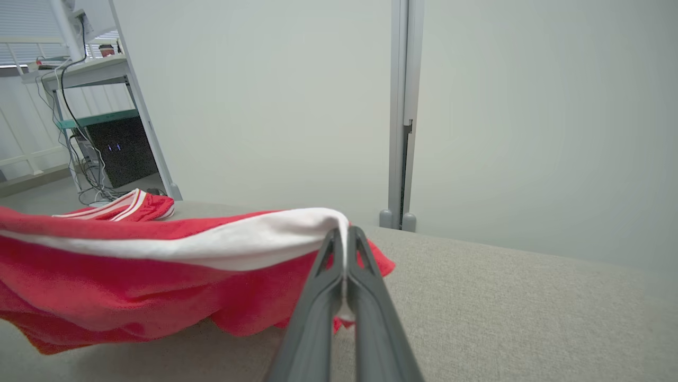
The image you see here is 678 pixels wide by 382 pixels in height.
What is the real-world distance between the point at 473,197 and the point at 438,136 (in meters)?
0.185

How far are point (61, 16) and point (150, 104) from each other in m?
0.917

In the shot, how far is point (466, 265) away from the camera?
1.176ft

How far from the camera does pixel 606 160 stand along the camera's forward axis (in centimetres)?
53.4

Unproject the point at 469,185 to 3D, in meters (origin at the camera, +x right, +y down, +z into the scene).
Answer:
(0.336, -0.070, 0.671)

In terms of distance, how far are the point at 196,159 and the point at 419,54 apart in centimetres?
88.9

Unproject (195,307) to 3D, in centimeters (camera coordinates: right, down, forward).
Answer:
(-8.7, 5.7, 15.6)

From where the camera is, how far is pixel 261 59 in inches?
29.39

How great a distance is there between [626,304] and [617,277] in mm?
65

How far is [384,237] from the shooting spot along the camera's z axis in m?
0.437

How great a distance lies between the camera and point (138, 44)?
35.35 inches

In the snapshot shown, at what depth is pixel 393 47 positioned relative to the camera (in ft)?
1.991

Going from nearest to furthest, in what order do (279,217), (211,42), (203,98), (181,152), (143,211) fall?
(279,217), (143,211), (211,42), (203,98), (181,152)

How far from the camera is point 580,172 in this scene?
0.561 m

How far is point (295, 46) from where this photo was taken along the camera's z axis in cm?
69.3

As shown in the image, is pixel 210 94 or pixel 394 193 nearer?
pixel 394 193

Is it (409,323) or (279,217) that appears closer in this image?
(279,217)
